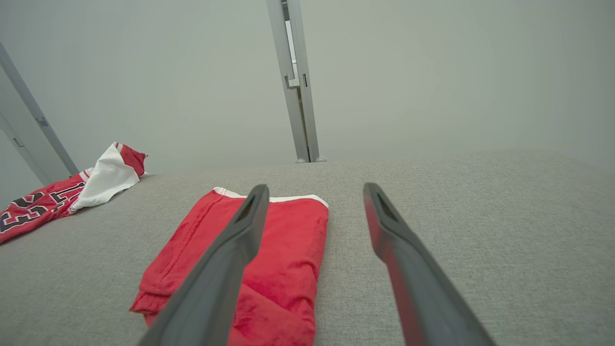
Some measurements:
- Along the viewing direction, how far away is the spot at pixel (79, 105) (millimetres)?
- 822 millimetres
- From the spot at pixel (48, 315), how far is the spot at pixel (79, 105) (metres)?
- 0.896 metres
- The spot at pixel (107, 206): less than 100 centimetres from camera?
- yes
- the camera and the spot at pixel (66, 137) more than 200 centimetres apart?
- no
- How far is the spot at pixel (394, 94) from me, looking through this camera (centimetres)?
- 65.6 centimetres
